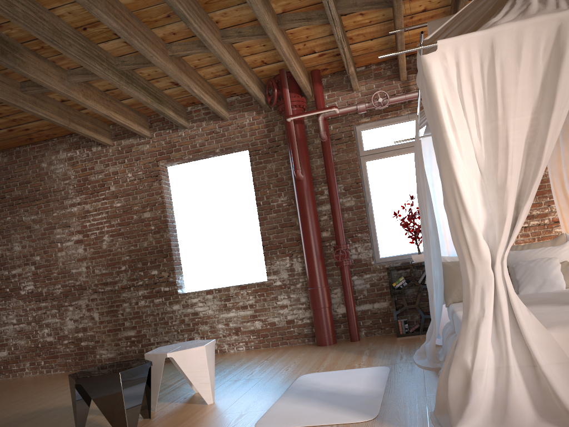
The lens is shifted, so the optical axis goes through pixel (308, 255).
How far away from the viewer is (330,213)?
6.28m

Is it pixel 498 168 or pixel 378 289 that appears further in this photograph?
pixel 378 289

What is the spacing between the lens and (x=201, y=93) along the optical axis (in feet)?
18.8

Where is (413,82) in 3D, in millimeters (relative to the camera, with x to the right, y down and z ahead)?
(1274, -2133, 6035)

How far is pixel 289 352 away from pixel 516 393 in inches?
147

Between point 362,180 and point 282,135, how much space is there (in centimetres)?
120

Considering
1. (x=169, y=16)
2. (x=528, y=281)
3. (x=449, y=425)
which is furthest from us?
(x=169, y=16)

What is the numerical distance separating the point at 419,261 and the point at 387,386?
7.66 ft

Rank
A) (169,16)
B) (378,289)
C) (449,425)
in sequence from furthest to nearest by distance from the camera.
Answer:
1. (378,289)
2. (169,16)
3. (449,425)

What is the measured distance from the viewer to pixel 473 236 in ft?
8.36

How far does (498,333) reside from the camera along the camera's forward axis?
2595 millimetres

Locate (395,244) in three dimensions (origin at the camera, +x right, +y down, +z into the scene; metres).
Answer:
(1.09, -0.14, 6.20)

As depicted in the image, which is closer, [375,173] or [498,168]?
[498,168]

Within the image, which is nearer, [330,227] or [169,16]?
[169,16]

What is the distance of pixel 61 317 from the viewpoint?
7126 mm

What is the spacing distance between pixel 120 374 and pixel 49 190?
481 centimetres

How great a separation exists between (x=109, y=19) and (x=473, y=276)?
352 cm

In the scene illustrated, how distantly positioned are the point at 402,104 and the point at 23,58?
13.5ft

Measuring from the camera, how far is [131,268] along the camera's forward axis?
6877 mm

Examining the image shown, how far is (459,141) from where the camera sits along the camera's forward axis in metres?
2.55

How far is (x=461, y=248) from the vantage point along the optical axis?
2631mm

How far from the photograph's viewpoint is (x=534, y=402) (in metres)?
2.49

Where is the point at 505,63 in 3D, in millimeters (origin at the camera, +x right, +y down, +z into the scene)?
(996, -981, 2494)
